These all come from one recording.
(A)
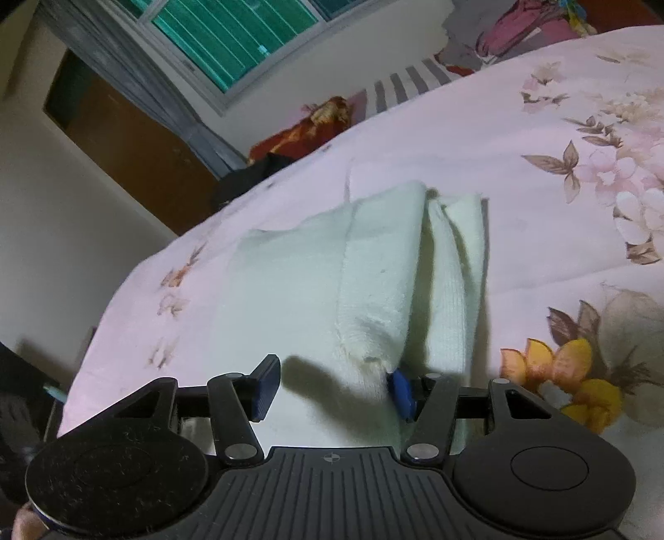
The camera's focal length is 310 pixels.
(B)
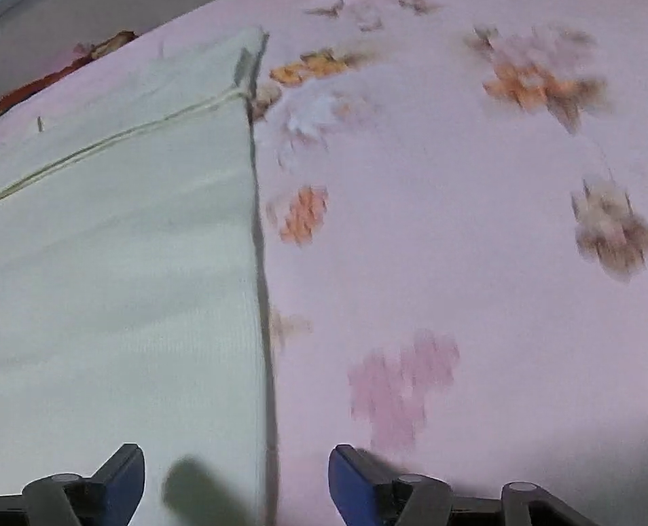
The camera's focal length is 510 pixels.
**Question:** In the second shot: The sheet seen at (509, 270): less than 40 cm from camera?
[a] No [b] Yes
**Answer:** [b]

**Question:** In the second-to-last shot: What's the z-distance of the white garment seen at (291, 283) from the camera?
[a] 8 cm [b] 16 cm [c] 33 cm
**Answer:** [b]

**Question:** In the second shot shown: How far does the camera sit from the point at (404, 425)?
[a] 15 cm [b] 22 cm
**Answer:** [a]

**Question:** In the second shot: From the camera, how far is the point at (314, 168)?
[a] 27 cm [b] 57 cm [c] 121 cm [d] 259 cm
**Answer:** [a]

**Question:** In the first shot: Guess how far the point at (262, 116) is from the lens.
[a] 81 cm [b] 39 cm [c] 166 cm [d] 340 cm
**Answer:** [c]

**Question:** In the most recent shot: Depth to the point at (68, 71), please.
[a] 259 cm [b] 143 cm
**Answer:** [b]

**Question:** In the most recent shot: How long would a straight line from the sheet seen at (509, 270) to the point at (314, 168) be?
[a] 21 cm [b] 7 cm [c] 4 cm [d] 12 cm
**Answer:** [d]

